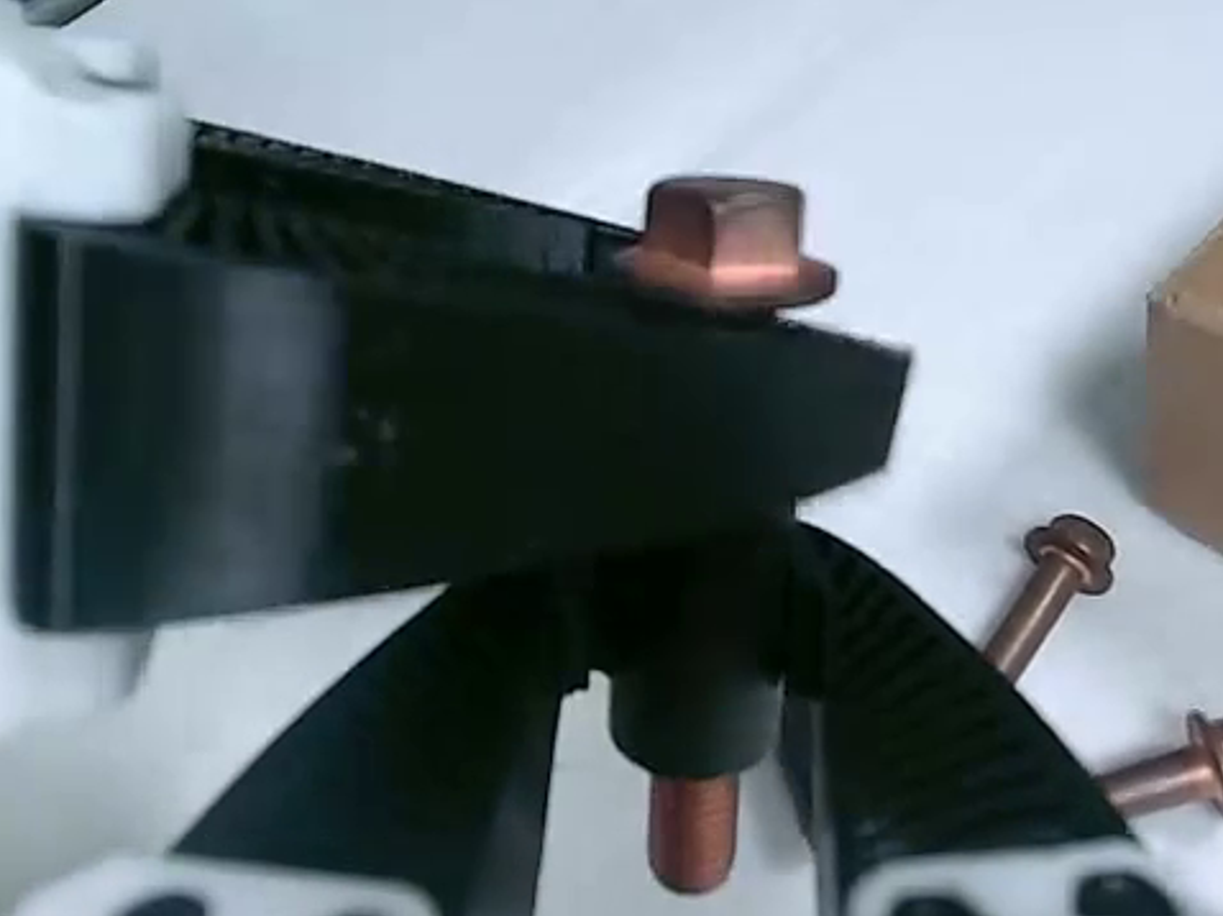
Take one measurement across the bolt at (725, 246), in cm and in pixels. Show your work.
Real size ≈ 1.2 cm
Endpoints: (725, 177), (725, 310)
Apparent size = 310 - 177 = 133 px
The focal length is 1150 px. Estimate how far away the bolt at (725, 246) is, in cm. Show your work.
Depth = focal length * real size / apparent size = 1150 * 1.2 / 133 = 10.4 cm
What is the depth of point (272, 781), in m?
0.088
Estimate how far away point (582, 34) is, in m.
0.520
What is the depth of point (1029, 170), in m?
0.388
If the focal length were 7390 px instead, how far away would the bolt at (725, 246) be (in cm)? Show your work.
Depth = focal length * real size / apparent size = 7390 * 1.2 / 133 = 66.7 cm
